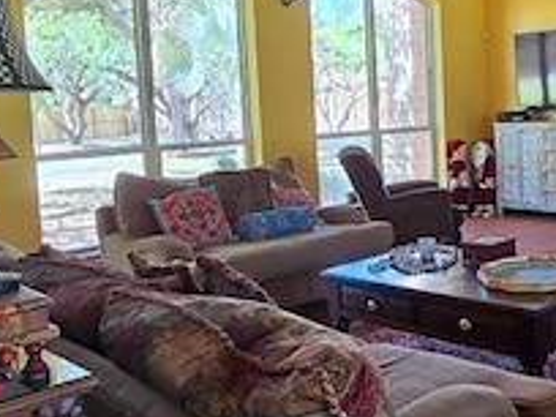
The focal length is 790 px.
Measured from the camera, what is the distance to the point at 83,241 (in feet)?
18.8

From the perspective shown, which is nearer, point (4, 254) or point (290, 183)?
point (4, 254)

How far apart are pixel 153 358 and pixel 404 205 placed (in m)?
3.83

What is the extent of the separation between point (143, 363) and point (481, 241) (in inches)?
88.6

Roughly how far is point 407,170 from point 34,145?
3.45 m

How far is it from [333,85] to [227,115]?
110 cm

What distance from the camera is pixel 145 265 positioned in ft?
8.32

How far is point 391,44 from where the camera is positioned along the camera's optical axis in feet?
23.7

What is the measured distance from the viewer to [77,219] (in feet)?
18.7

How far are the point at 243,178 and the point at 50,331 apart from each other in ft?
10.9

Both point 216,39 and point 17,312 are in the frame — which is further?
point 216,39

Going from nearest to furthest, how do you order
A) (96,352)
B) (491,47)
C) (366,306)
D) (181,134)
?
(96,352)
(366,306)
(181,134)
(491,47)

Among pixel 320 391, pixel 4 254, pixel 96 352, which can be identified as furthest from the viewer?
pixel 4 254

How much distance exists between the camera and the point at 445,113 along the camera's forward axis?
7531 millimetres

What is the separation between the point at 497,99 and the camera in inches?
308

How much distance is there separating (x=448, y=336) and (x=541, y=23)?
5.14 meters

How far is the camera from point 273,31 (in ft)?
20.4

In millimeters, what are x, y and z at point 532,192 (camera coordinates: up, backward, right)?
(138, -7011, 2347)

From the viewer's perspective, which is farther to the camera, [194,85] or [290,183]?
[194,85]

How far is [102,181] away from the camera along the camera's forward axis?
5.77 metres

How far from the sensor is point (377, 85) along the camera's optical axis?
713cm

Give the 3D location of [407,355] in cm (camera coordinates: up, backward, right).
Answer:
(-46, -251, 42)

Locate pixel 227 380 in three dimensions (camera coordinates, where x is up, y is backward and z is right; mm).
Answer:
(-307, -1525, -76)
